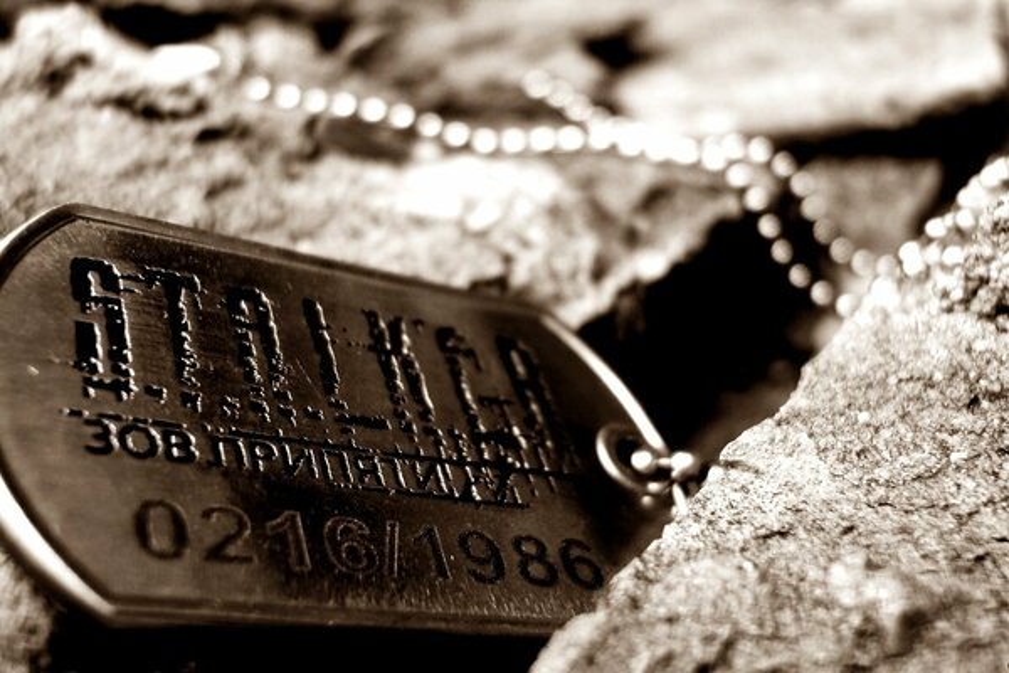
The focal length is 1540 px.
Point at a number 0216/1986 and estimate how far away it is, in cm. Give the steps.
Pixel: (364, 547)
Edges: (135, 524), (599, 567)
Size in the image = √((599 - 135)² + (567 - 524)²) = 466 px
Real size ≈ 3.1 cm
Depth = focal length · real size / size in the image = 1540 · 3.1 / 466 = 10.2 cm
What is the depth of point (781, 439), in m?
0.109
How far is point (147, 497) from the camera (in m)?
0.097
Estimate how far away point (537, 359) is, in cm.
12.7
